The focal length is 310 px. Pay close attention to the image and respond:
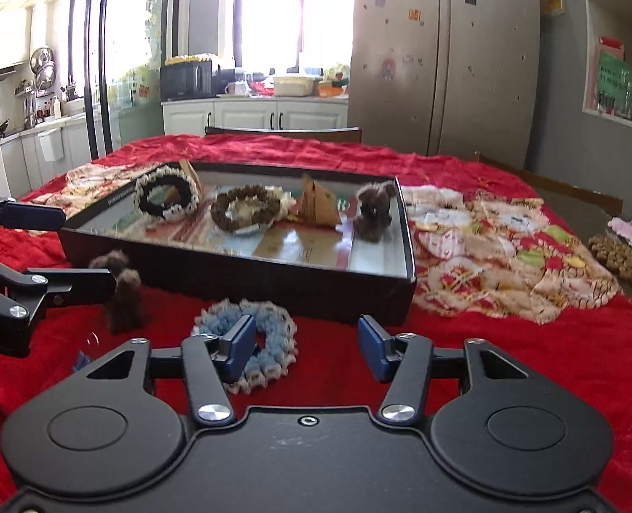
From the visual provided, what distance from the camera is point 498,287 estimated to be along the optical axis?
249mm

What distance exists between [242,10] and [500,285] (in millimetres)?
2619

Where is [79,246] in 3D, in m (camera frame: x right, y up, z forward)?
(-0.216, 0.007, 0.228)

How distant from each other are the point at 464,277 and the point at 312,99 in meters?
1.738

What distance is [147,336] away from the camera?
0.614 ft

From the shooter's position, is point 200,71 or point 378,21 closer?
point 378,21

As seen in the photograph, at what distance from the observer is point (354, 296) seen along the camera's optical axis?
0.198 meters

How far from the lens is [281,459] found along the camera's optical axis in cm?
4.5

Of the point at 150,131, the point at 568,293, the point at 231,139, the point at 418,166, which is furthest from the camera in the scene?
the point at 150,131

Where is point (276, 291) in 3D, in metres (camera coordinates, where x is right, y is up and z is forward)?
(-0.026, -0.023, 0.207)

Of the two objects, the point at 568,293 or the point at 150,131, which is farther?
the point at 150,131

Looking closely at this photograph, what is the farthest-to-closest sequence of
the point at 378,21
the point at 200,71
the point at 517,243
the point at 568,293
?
the point at 200,71
the point at 378,21
the point at 517,243
the point at 568,293

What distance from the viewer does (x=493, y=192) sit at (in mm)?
459

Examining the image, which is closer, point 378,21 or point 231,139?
point 231,139

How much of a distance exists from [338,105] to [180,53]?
1.462 metres

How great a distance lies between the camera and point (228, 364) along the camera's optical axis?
0.087m

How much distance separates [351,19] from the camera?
3.674 ft

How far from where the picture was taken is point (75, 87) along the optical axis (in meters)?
2.385

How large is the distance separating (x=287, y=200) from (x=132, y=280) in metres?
0.192

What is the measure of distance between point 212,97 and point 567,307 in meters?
2.150

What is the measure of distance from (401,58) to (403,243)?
1306 millimetres

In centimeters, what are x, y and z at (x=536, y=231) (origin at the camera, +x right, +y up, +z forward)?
(29.8, 3.0, 34.5)

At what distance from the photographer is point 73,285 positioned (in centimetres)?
12.4
